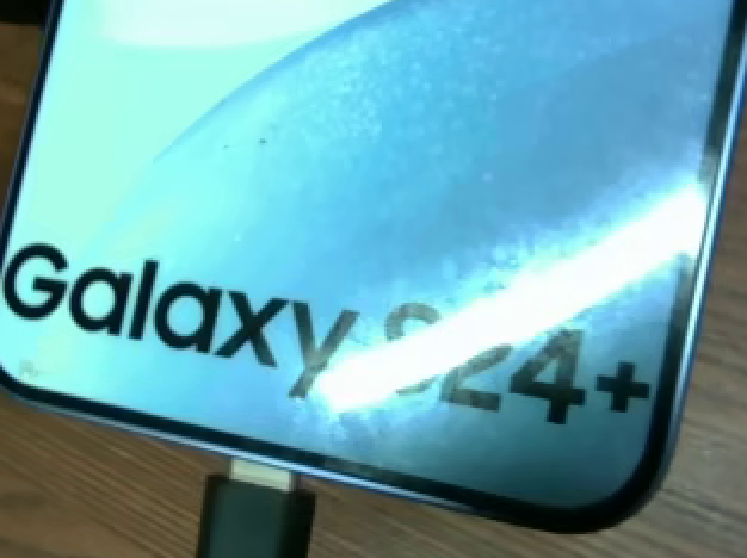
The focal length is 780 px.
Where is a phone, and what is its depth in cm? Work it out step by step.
Position in the image: (366, 196)
Opposite edges: (27, 119), (709, 253)
Size in pixels = sqrt((709 - 27)**2 + (253 - 119)**2) = 695 px
Real size ~ 7.5 cm
Distance from the camera = focal length * real size / size in pixels = 780 * 7.5 / 695 = 8.4 cm
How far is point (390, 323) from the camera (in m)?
0.078
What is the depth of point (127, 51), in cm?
9.0
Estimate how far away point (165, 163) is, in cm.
8.8
